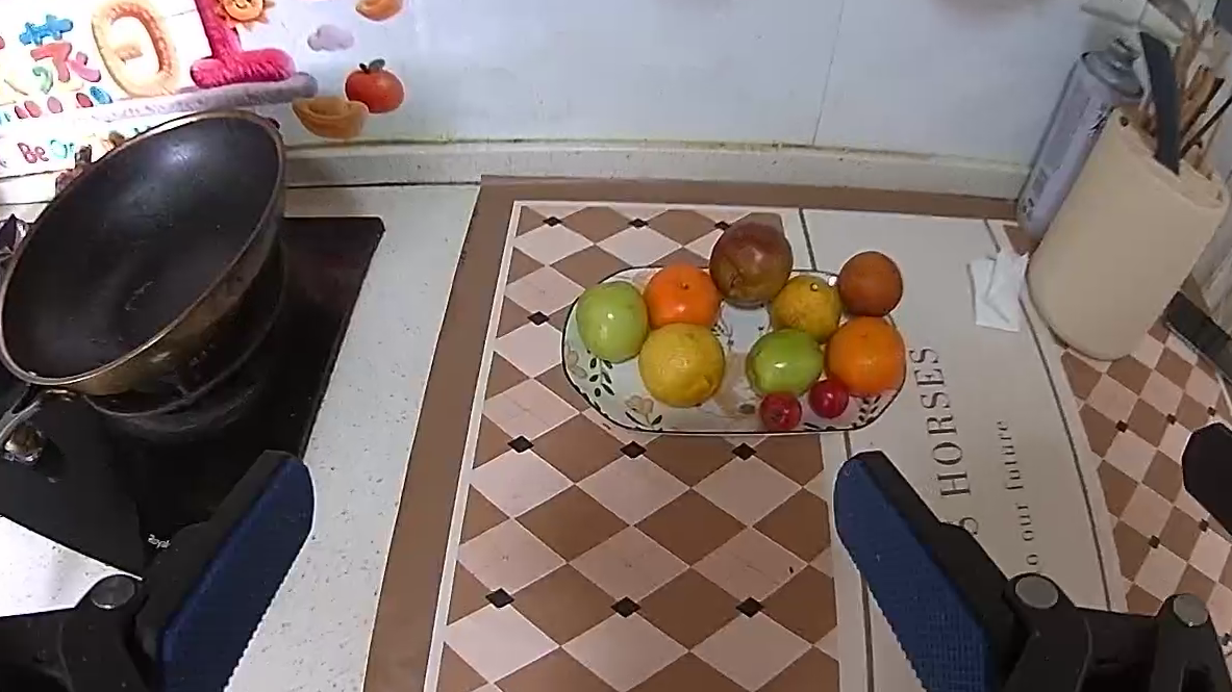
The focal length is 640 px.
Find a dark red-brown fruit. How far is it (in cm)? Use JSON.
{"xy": [751, 262], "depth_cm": 48.7}
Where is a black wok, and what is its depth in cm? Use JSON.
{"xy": [145, 255], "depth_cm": 53.9}
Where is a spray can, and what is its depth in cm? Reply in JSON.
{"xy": [1077, 130], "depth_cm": 48.7}
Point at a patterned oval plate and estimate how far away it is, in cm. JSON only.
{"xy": [676, 418], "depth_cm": 46.9}
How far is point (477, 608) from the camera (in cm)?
38.9
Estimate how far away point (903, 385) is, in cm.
48.6
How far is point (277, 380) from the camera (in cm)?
51.5
